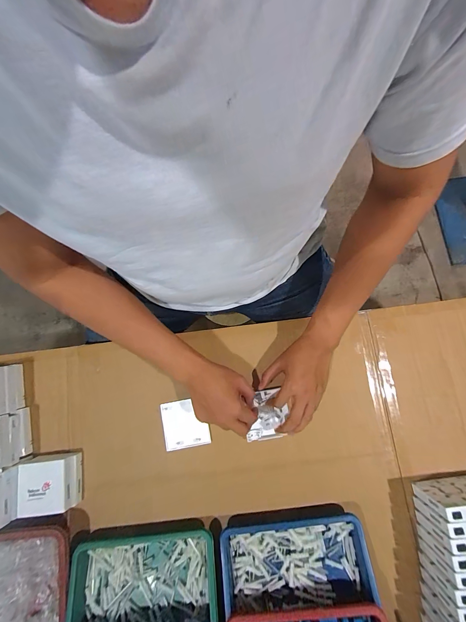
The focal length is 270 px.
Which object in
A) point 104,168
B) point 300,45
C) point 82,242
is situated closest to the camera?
point 300,45

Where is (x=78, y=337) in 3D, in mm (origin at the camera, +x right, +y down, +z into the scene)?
(-758, 131, 1314)

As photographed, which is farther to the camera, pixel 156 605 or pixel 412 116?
pixel 156 605

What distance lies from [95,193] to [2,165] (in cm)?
6.1

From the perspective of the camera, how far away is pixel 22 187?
20.6 centimetres

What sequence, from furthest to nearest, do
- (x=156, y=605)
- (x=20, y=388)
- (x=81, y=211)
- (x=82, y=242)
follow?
(x=20, y=388) → (x=156, y=605) → (x=82, y=242) → (x=81, y=211)

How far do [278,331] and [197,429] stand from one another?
9.65 inches

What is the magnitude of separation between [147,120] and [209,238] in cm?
11.6

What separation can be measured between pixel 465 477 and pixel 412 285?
1.026 m

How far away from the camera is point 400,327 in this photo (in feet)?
1.755

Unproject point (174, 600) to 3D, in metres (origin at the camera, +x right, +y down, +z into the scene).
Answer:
(-0.096, 0.480, 0.445)

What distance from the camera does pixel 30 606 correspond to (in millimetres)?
453

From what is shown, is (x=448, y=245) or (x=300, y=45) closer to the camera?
(x=300, y=45)

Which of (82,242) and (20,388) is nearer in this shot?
(82,242)

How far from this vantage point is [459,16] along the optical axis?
16.1 cm

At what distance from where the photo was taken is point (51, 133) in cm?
17.4

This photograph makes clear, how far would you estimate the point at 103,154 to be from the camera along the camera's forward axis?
0.188 m

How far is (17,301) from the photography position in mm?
1365

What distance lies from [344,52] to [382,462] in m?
0.589

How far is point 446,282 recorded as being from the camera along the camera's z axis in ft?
4.239

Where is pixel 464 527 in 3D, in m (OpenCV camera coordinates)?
(0.343, 0.321, 0.398)

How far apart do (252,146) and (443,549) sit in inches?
24.15

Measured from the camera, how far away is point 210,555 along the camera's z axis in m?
0.451
